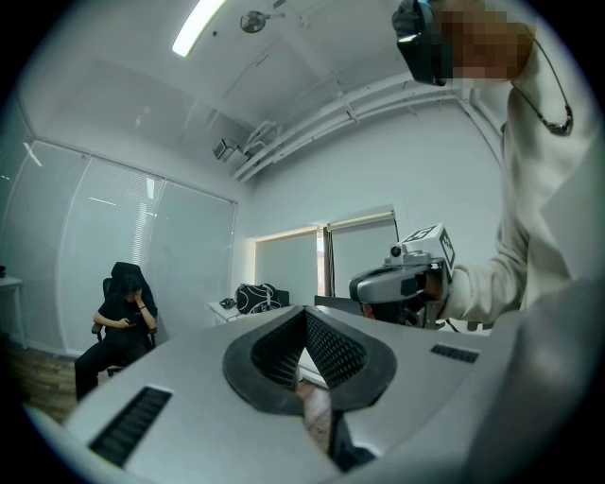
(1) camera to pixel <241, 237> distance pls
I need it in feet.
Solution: ~7.4 feet
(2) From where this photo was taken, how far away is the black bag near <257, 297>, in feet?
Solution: ~4.9 feet
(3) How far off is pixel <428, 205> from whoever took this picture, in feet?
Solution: ~2.9 feet
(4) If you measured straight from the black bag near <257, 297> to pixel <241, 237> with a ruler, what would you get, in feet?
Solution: ~3.8 feet
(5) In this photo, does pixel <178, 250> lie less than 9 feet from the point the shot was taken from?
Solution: yes
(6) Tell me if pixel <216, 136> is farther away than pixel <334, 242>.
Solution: yes
